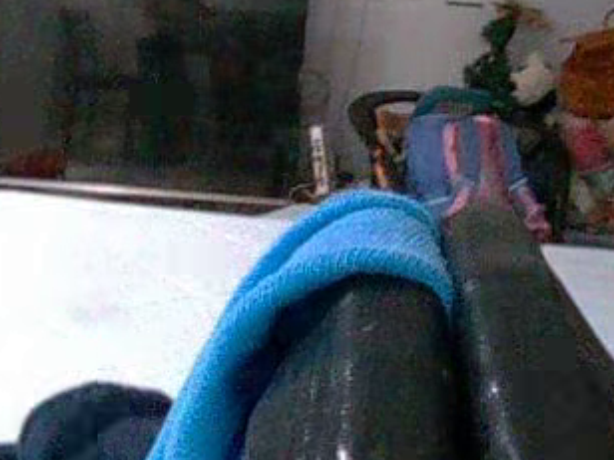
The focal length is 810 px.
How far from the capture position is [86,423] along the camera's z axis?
0.792 ft

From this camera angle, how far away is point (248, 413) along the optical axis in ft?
0.240

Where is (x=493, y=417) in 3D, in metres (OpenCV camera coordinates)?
(0.014, 0.014, 0.061)

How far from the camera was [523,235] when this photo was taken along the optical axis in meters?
0.088

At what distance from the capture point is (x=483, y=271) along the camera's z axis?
0.078 meters

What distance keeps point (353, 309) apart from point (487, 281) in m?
0.015

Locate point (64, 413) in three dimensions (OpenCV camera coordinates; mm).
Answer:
(-71, 54, 246)

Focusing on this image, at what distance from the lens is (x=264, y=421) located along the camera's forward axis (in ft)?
0.226

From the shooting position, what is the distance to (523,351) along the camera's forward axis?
66 millimetres

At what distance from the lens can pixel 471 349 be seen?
6.8 centimetres

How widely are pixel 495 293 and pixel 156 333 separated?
48.2 cm

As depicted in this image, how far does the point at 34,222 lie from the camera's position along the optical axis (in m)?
0.782

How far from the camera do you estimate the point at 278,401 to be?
0.069m

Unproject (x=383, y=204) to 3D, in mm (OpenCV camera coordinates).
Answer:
(9, -3, 93)
